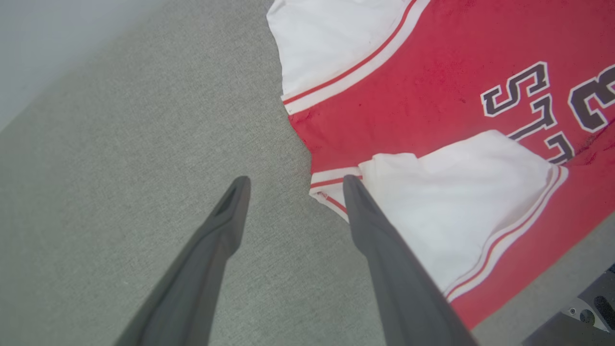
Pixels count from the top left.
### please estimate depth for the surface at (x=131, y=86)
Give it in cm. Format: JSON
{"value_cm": 25.5}

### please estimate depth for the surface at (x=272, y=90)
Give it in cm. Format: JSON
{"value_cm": 22.8}

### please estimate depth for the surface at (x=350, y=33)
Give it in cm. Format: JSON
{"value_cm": 21.5}

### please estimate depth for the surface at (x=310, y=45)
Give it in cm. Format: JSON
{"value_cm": 22.1}

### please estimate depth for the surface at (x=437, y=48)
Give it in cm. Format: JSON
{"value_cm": 21.3}

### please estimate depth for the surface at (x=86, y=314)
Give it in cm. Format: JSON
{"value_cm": 21.0}

